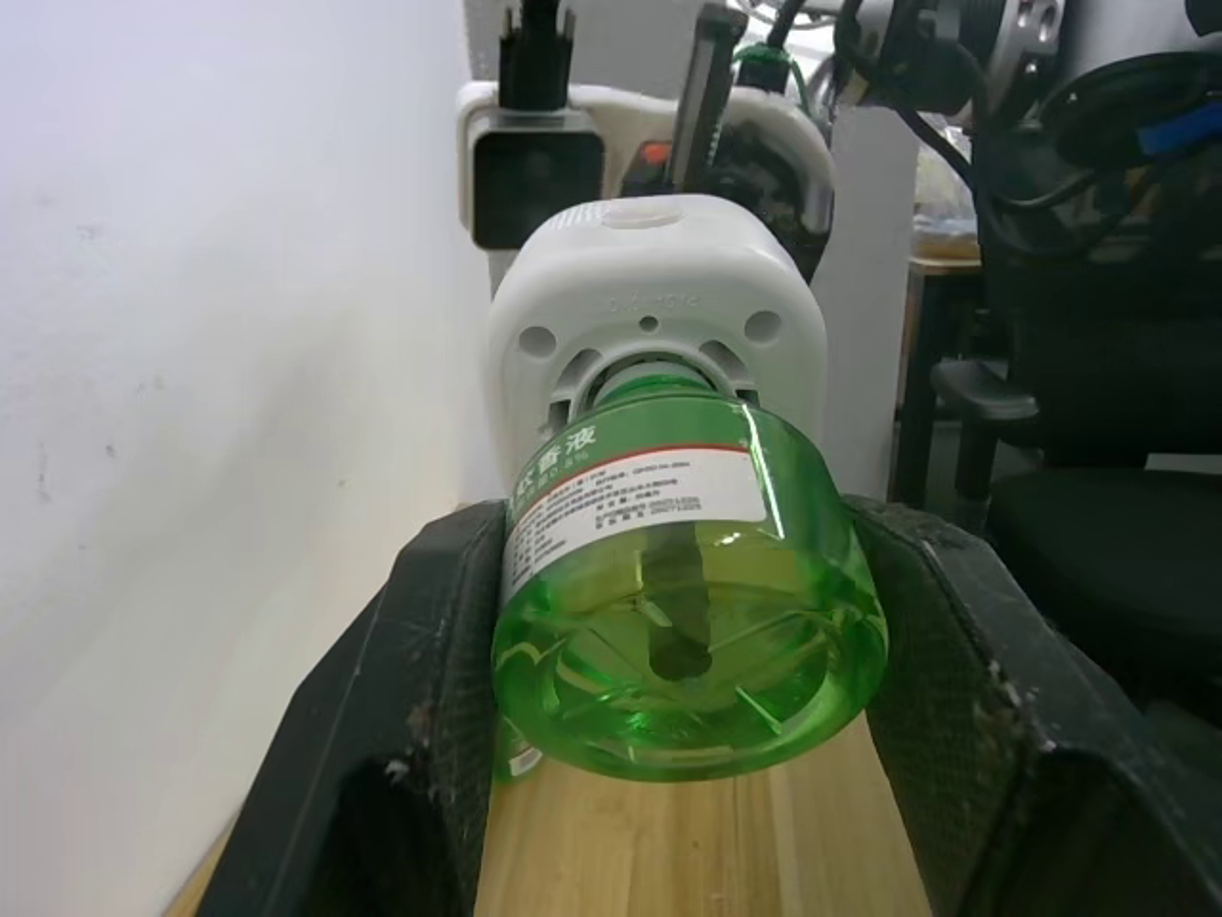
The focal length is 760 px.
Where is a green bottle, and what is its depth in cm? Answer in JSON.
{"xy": [694, 629], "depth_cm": 7.3}
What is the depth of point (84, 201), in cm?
24.5
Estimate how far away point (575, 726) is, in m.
0.081
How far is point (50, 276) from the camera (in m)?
0.234
